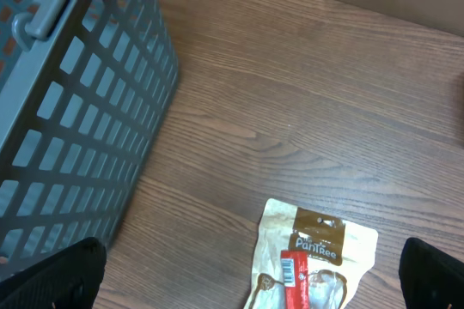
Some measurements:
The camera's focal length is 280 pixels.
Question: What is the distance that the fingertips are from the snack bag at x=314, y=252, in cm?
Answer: 28.9 cm

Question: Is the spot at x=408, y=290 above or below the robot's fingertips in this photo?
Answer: below

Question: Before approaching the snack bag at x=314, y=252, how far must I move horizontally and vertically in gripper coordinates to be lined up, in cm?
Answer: right 8.5 cm; down 19.7 cm

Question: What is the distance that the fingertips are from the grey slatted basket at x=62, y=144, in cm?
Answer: 19.2 cm

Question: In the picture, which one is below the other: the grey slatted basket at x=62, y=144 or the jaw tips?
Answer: the jaw tips

